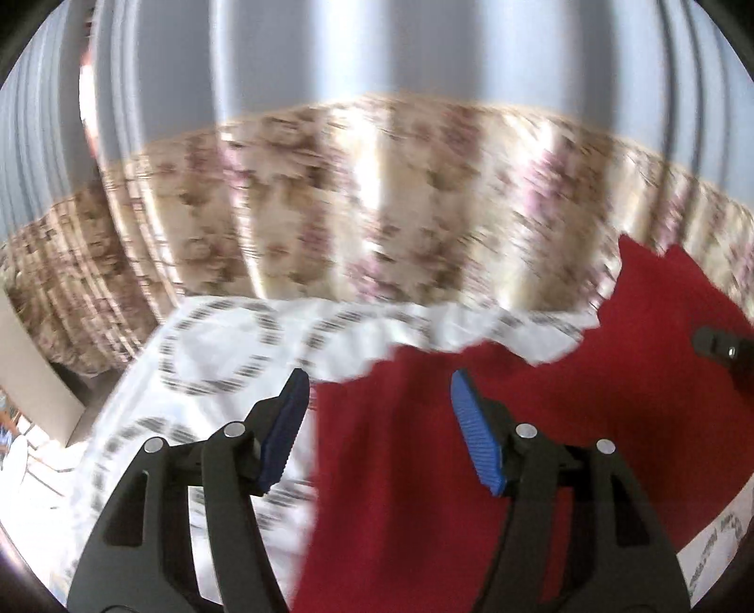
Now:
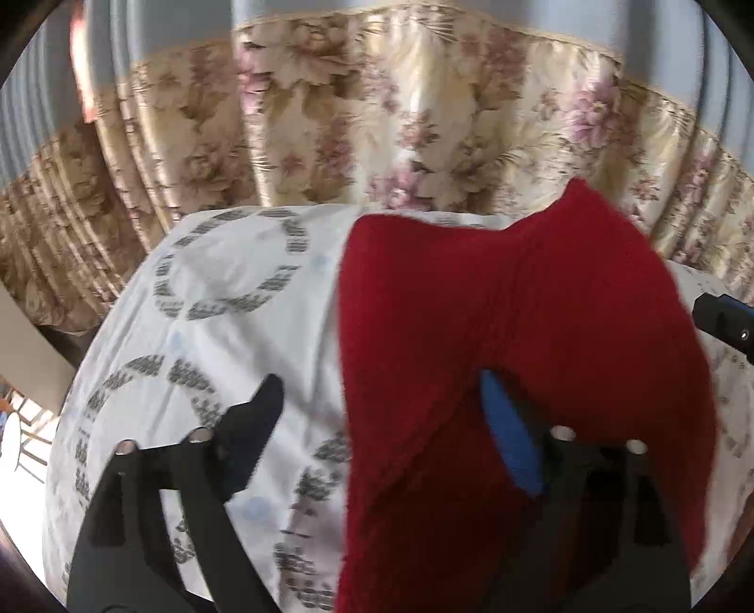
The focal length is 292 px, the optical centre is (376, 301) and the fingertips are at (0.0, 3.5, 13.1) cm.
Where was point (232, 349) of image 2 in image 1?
[216, 420]
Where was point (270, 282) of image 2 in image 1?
[249, 370]
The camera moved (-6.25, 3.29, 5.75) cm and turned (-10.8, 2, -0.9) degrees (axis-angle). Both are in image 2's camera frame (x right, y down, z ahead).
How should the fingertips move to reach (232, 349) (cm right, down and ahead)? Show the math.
Match in image 1: (216, 420)
Lens distortion: too large to triangulate
Depth by eye ≈ 18.5 cm
Right of the camera ≈ -10.1 cm
Down from the camera ≈ 3.4 cm
Offset = (right, down, depth) - fingertips = (-10.1, 3.4, 18.5) - (0.0, 3.5, 13.1) = (-10.1, -0.1, 5.4) cm
Would the fingertips close on that exact spot? no
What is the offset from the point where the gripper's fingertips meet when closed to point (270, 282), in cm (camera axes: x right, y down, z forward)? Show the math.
Match in image 1: (249, 370)
Lens distortion: too large to triangulate
Depth by eye ≈ 23.1 cm
Right of the camera ≈ -8.8 cm
Down from the camera ≈ -1.6 cm
Offset = (right, down, depth) - fingertips = (-8.8, -1.6, 23.1) - (0.0, 3.5, 13.1) = (-8.8, -5.1, 10.0) cm
Would the fingertips close on that exact spot? no
